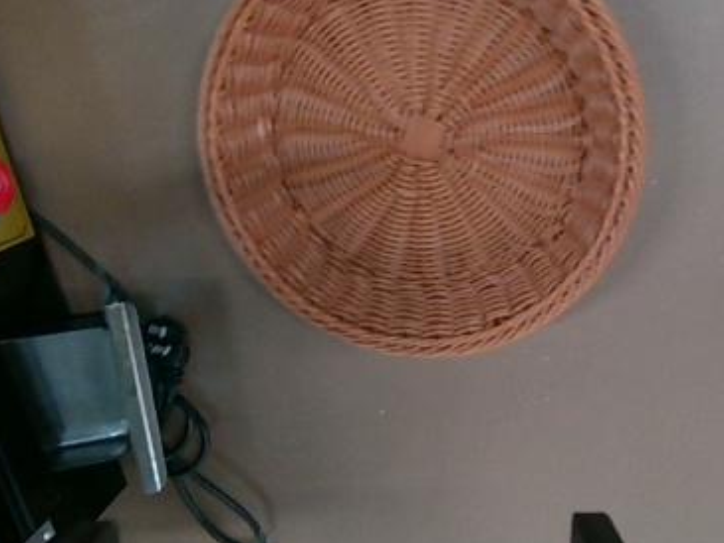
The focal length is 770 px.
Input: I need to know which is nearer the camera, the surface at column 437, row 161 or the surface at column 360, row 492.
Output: The surface at column 437, row 161
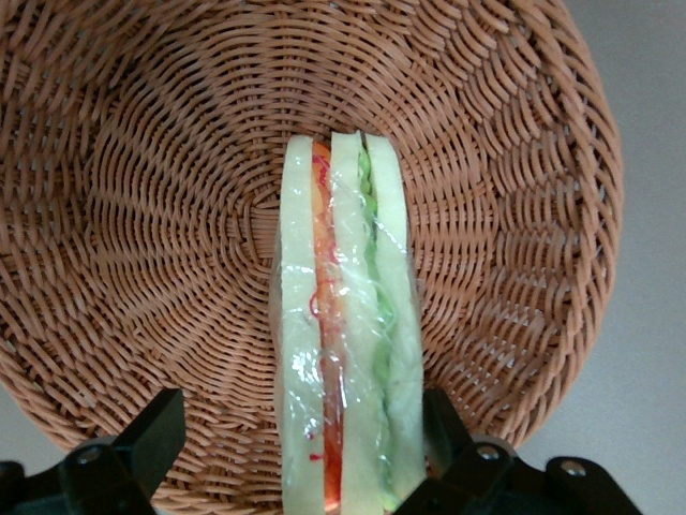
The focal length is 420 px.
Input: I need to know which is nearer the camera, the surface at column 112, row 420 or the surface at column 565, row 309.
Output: The surface at column 565, row 309
